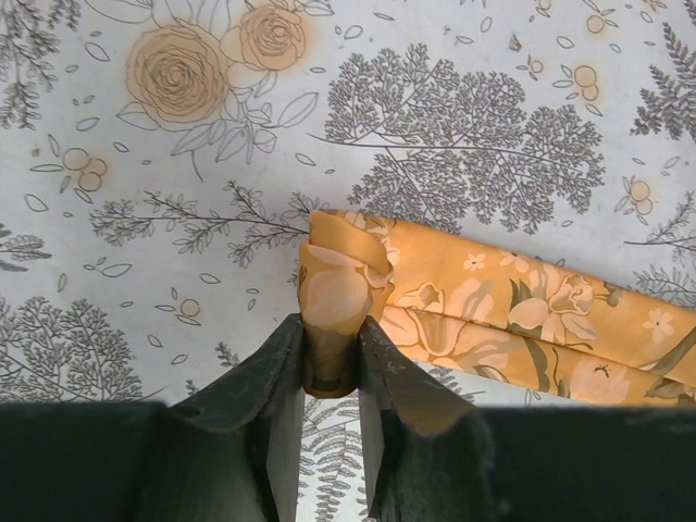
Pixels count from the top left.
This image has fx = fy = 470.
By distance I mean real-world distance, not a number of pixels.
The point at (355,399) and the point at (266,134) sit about 11.8cm from each other.
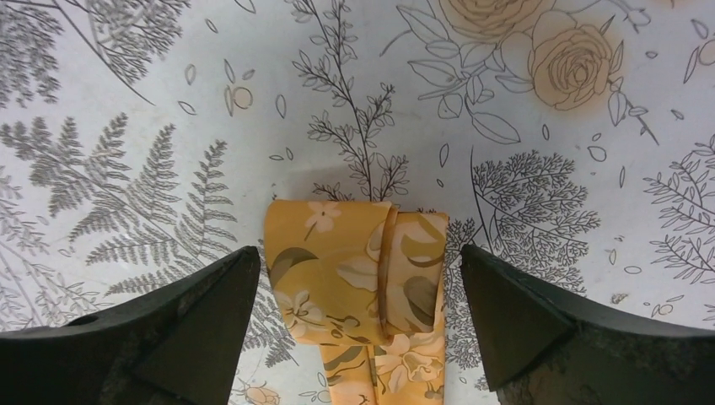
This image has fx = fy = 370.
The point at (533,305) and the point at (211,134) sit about 12.1cm from each other.
